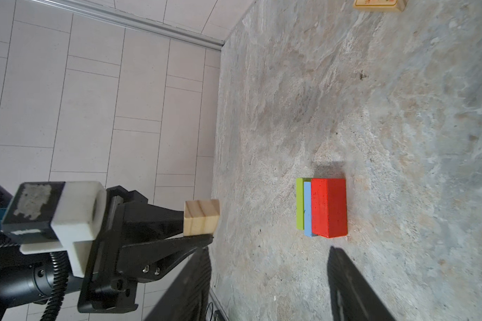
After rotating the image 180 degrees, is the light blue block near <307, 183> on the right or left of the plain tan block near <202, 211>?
left
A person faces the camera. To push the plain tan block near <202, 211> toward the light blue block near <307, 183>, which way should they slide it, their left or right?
left
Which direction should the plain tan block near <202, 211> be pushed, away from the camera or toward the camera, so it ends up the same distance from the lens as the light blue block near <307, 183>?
away from the camera
